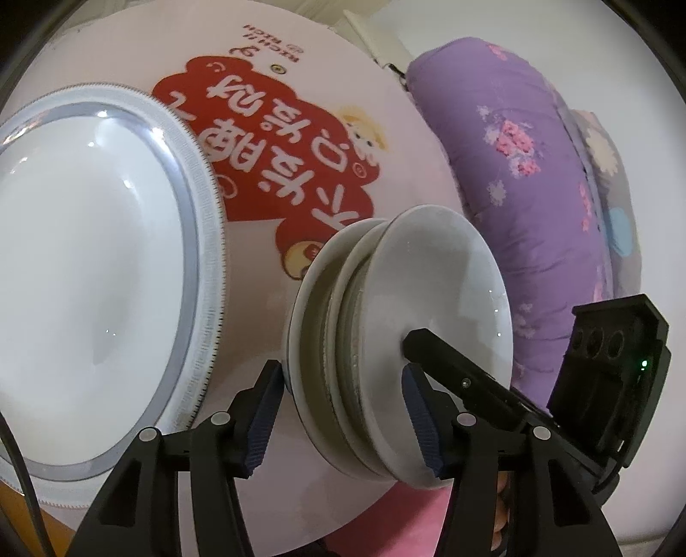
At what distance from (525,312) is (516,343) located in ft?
0.262

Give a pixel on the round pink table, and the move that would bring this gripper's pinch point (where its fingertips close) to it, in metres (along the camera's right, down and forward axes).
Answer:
[299,69], offset (-0.056, -0.300, 0.104)

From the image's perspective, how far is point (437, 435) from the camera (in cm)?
7.5

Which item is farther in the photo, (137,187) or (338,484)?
(338,484)

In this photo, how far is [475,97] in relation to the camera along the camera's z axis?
1.257 feet

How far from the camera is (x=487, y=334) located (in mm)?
182

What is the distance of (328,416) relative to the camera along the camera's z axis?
113 mm

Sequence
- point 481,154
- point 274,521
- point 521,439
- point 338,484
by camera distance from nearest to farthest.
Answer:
point 521,439 < point 274,521 < point 338,484 < point 481,154

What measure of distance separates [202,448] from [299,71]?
348 millimetres

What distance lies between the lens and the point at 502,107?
38.0 cm

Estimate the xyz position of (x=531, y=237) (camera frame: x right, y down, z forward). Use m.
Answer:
(0.358, -0.116, 0.443)

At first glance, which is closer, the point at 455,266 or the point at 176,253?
the point at 176,253

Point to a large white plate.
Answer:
(99,256)

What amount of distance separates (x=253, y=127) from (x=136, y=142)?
11.8 cm

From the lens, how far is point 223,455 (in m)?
0.064

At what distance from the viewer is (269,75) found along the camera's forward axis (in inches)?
8.17

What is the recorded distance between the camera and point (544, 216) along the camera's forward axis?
41.6cm

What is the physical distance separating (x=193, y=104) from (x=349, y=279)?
203 mm

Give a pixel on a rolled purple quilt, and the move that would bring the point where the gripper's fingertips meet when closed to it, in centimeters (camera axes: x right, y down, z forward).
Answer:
(535, 193), offset (36.3, -23.6, 28.3)

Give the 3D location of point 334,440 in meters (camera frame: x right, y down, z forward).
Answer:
(-0.006, 0.065, 0.112)
